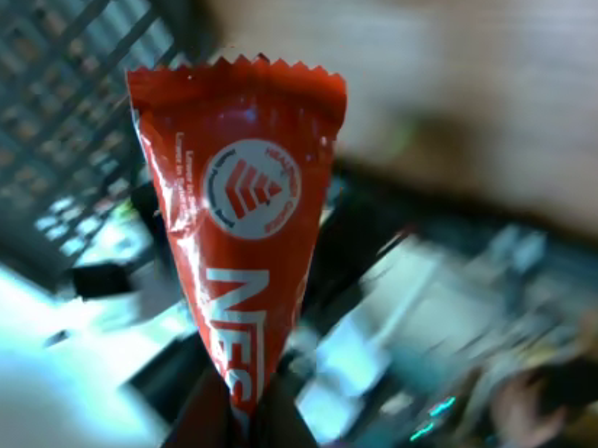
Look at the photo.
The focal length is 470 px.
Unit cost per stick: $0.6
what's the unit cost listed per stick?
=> The listed unit cost is $0.6 per stick.
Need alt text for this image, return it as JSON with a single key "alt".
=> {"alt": "Close-up of a glossy red stick packet with white lettering and a round white logo, against a blurred, cluttered background"}
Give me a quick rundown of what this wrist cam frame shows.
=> A shiny red stick-shaped packet with white printing is held up close to the camera, with its serrated end toward the top. Everything behind it is heavily blurred, with a dark grid-like lattice at the upper left, a brownish surface at the upper right and a bright pale area at the lower left.
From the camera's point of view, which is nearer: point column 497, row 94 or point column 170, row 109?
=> Point column 170, row 109
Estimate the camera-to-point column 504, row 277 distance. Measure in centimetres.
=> 50.4 centimeters
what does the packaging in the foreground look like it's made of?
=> Glossy plastic or foil film
